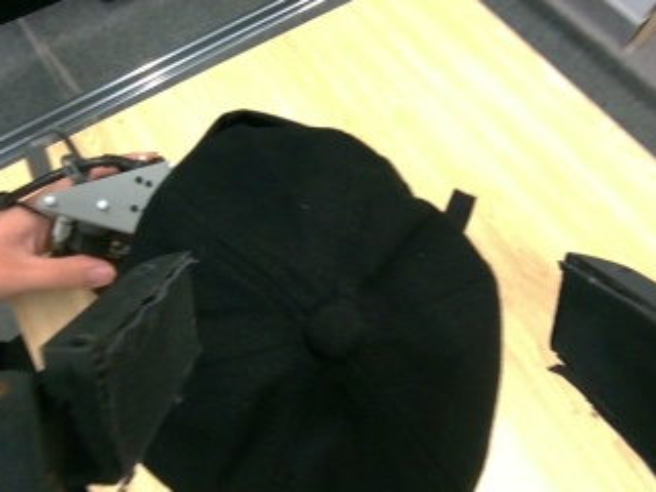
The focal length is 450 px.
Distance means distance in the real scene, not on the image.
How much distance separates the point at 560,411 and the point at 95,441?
38.3cm

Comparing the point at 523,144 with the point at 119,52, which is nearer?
the point at 523,144

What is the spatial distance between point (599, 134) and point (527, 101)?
3.22 inches

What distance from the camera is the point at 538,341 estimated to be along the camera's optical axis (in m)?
0.379

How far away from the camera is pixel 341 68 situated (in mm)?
495

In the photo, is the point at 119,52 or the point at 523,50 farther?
the point at 119,52

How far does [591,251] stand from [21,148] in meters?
1.288

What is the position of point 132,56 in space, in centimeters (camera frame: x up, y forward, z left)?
(52.5, 123.7, 54.0)

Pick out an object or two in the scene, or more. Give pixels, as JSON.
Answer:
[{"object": "cap", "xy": [333, 206]}]

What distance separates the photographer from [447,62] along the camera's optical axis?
499 millimetres

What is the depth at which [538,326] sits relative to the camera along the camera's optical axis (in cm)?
38.4

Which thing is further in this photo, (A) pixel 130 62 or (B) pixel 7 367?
(A) pixel 130 62

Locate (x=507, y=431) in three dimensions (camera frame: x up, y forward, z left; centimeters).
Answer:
(-14.8, 35.2, -14.4)

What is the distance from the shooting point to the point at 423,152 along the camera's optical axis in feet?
1.485

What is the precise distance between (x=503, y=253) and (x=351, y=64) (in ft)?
0.870

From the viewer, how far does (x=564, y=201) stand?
43.2cm

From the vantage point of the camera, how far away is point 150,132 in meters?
0.462

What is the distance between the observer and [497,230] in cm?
41.9
